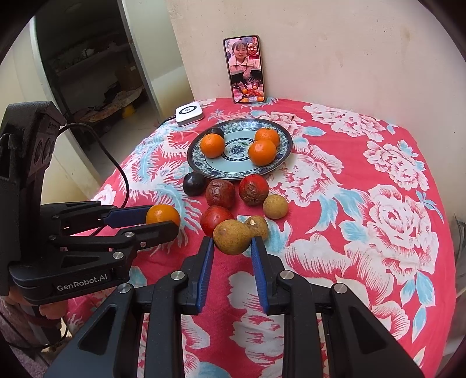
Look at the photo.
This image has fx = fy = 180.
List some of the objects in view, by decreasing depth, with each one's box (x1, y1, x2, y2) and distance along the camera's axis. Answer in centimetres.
1. white square device: [175, 101, 204, 126]; 34.9 cm
2. smartphone: [223, 35, 266, 103]; 30.6 cm
3. patterned plate: [187, 118, 293, 181]; 23.3 cm
4. black round fruit: [183, 172, 208, 197]; 19.9 cm
5. red fruit: [205, 179, 236, 209]; 17.4 cm
6. red fruit: [239, 174, 269, 206]; 16.8 cm
7. red fruit: [200, 205, 234, 237]; 15.6 cm

